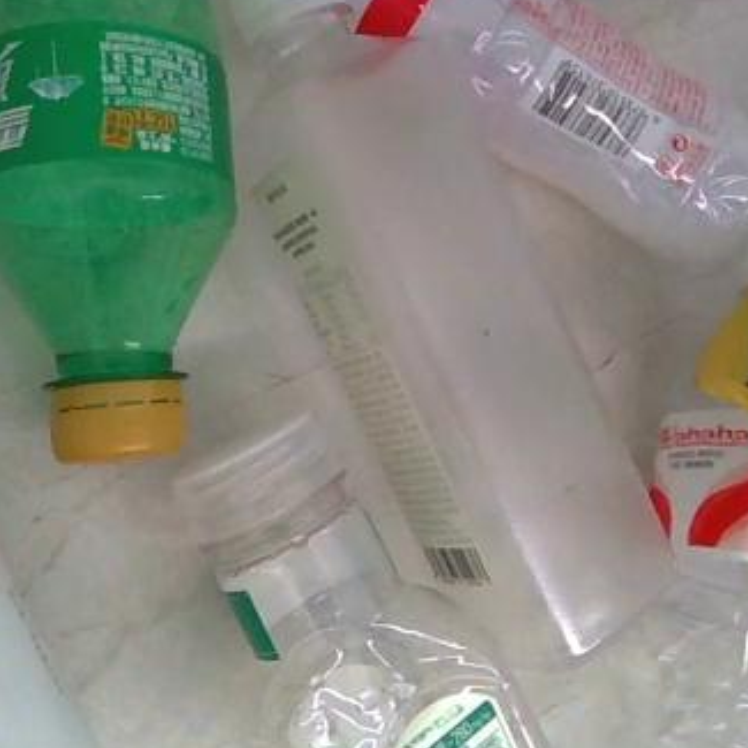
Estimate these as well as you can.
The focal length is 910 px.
Q1. In which lateral direction, left or right, does the Wahaha bottle at (x=613, y=127) sit relative to the gripper?
A1. right

Q2. What is the depth value of the Wahaha bottle at (x=613, y=127)? No need to be exact. Say it as you would aloud.
A2. twenty-eight centimetres

Q3. After going 20 centimetres forward, am I still short of the yellow cap at (x=111, y=420)? Reply YES or NO.
A3. NO

Q4. Do you need to move left to be aligned with the yellow cap at (x=111, y=420)? Reply YES or NO.
A4. YES

